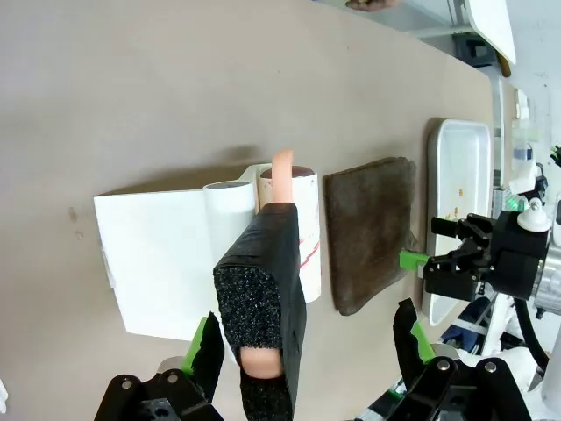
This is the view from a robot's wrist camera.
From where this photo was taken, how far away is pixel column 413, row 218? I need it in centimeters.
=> Roughly 44.6 cm.
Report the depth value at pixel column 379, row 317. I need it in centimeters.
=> Roughly 43.4 cm.
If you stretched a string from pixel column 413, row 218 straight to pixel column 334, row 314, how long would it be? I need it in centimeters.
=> Roughly 19.3 cm.
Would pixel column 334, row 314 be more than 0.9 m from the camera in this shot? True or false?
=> False.
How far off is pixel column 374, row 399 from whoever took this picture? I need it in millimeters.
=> Roughly 489 mm.
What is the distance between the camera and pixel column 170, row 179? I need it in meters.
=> Roughly 0.220 m.
